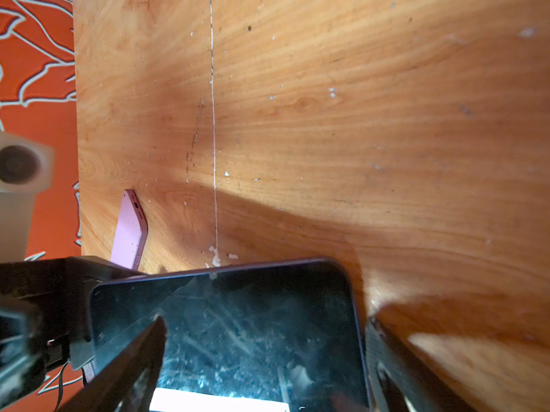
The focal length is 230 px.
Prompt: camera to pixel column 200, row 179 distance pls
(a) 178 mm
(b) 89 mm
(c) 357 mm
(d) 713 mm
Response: a

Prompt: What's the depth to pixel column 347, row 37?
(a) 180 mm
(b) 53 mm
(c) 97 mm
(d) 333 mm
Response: c

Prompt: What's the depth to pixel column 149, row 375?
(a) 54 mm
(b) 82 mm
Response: b

